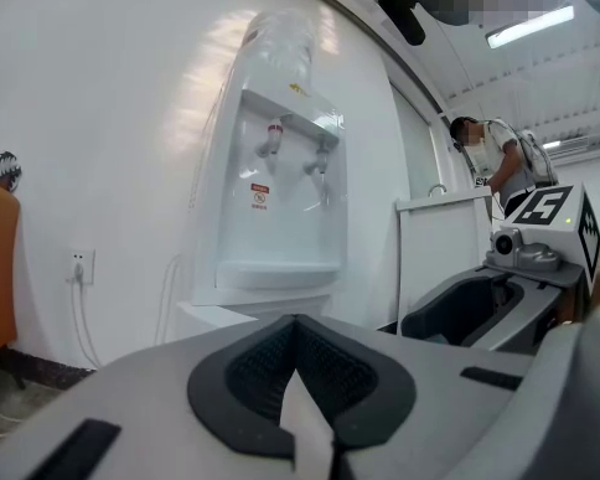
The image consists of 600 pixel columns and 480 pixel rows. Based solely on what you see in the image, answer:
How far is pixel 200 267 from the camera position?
0.710 ft

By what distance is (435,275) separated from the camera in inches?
34.12

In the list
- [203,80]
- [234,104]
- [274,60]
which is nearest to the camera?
[234,104]

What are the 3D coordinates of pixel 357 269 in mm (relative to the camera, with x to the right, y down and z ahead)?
(253, 133, 805)

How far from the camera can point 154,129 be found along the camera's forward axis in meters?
0.402

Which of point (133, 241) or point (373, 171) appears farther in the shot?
point (373, 171)

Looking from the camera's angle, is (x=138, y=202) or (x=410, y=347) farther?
(x=138, y=202)

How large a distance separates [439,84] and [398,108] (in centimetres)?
119.4

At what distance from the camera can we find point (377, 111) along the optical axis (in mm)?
1047

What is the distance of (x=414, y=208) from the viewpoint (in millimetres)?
947

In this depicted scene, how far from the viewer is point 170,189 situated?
0.431 metres

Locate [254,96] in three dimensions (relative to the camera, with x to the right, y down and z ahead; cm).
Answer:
(-7.8, -25.0, 26.7)

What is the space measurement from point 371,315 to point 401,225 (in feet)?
1.745

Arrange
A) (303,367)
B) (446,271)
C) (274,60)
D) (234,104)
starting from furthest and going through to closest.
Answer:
(446,271) > (274,60) > (234,104) > (303,367)

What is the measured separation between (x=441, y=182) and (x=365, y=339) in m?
2.943

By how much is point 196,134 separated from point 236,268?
0.482m

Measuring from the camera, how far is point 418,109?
6.714ft

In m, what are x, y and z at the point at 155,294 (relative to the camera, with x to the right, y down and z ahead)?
(-0.364, 0.145, 0.398)

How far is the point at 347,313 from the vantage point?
0.760 meters

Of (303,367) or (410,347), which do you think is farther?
(303,367)

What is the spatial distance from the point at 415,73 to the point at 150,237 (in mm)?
2991

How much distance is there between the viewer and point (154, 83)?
0.385 m

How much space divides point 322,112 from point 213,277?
1.298 feet
